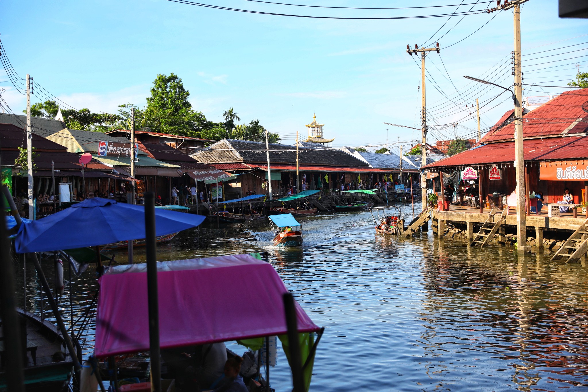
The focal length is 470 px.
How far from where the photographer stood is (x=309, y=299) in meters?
13.3

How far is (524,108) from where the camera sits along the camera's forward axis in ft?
90.3

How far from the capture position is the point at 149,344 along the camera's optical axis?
4.58 metres

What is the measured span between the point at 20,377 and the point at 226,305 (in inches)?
115

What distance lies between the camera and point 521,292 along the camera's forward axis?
1327 centimetres

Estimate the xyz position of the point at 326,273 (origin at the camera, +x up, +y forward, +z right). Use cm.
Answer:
(-284, 1716, 121)

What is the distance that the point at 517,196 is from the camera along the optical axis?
683 inches

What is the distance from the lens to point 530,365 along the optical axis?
27.5 feet

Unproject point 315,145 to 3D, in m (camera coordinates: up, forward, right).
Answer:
(6.22, 57.66, 2.61)

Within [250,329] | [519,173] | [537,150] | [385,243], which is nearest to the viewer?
[250,329]

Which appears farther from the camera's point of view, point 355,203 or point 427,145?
point 355,203

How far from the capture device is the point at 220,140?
1729 inches

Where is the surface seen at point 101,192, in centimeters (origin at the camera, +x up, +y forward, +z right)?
(23, 2828, -1170)

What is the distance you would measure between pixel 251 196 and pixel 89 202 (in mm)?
28802

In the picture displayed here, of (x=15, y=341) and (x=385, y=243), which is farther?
(x=385, y=243)

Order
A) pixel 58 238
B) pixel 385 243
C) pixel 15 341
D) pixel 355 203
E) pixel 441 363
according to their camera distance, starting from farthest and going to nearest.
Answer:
pixel 355 203, pixel 385 243, pixel 441 363, pixel 58 238, pixel 15 341

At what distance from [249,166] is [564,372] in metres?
33.1

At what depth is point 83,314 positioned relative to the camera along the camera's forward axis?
36.1ft

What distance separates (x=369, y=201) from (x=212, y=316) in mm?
44391

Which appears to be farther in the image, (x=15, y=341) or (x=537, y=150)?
(x=537, y=150)

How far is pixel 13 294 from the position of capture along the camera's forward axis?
8.37 feet

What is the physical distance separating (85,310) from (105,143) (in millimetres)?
18773

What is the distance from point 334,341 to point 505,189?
17681 mm
